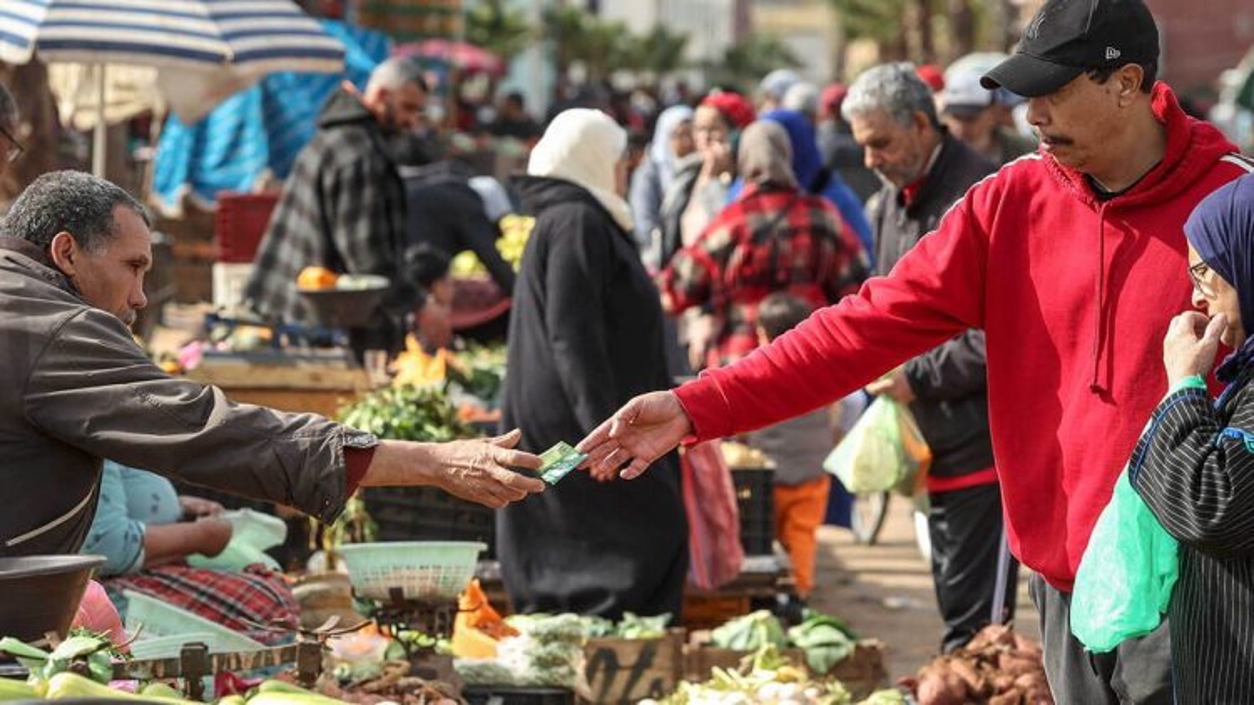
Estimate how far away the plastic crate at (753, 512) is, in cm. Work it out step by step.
Opposite edges: (751, 468), (756, 556)
Real size ≈ 34.2 cm
Size in pixels = √((756 − 751)² + (556 − 468)²) = 88 px
Focal length ≈ 3260 px
Depth = focal length × real size ÷ size in pixels = 3260 × 34.2 ÷ 88 = 1267.0 cm
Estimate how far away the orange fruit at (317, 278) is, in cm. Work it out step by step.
Opposite edges: (296, 278), (338, 278)
Real size ≈ 17.3 cm
Size in pixels = 338 − 296 = 42 px
Depth = focal length × real size ÷ size in pixels = 3260 × 17.3 ÷ 42 = 1342.8 cm
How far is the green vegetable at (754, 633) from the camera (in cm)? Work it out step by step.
Opposite edges: (710, 636), (786, 629)
Real size ≈ 24.2 cm
Size in pixels = √((786 − 710)² + (636 − 629)²) = 76 px
Depth = focal length × real size ÷ size in pixels = 3260 × 24.2 ÷ 76 = 1038.1 cm
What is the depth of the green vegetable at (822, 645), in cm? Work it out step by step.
Opposite edges: (805, 609), (843, 660)
Real size ≈ 20.2 cm
Size in pixels = √((843 − 805)² + (660 − 609)²) = 64 px
Depth = focal length × real size ÷ size in pixels = 3260 × 20.2 ÷ 64 = 1028.9 cm
